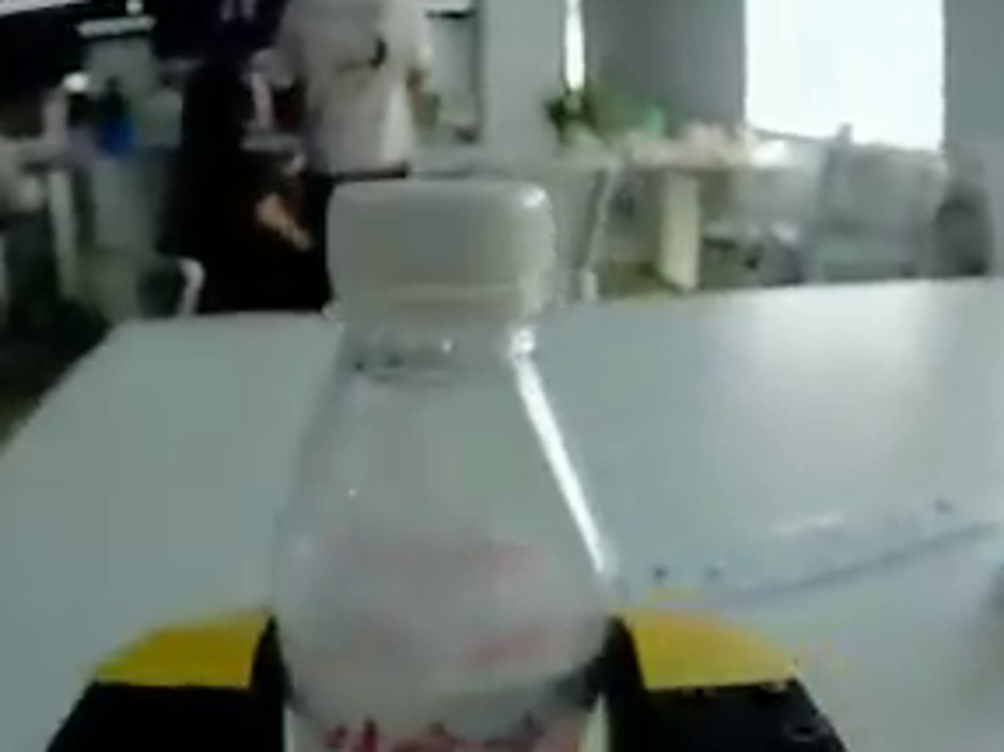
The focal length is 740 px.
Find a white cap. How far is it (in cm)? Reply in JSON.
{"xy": [449, 250], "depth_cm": 8.9}
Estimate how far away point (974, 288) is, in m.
0.963
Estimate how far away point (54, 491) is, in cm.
48.0
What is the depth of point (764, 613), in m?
0.342
